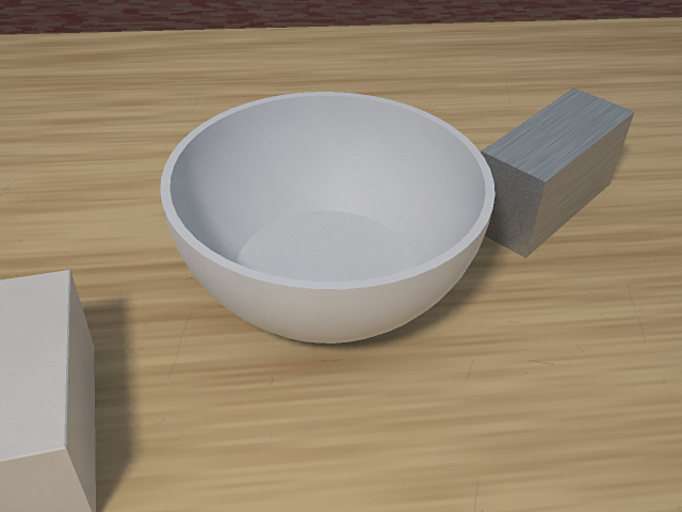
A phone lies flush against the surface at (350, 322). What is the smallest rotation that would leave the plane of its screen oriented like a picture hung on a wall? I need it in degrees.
16 degrees.
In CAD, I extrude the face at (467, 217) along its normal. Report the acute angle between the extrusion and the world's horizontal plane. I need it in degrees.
18 degrees.
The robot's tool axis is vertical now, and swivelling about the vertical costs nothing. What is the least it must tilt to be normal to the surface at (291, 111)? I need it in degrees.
86 degrees.
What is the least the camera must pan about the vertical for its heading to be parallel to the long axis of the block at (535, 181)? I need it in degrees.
42 degrees.
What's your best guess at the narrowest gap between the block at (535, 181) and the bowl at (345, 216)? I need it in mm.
13 millimeters.
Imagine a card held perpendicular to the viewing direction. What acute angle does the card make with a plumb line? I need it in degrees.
42 degrees.
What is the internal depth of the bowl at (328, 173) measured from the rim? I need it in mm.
52 millimeters.
